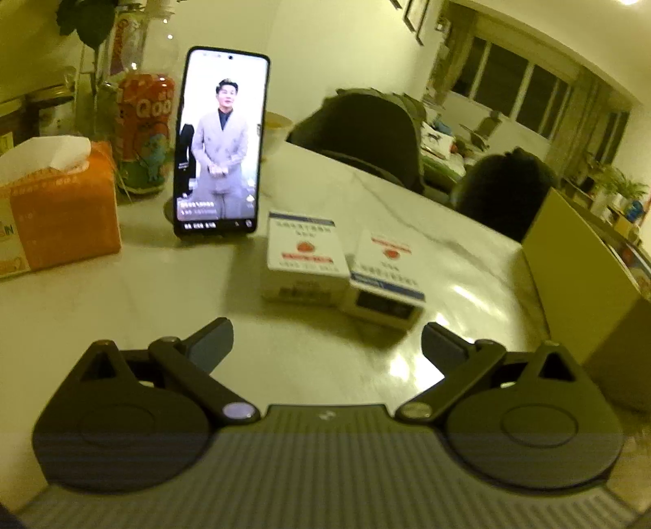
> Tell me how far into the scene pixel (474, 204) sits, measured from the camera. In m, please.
0.780 meters.
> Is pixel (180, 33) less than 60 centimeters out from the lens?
Yes.
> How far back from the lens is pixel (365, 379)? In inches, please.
6.8 inches.
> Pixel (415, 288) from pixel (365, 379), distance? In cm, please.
7.6 centimeters.
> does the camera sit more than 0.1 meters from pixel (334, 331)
Yes.
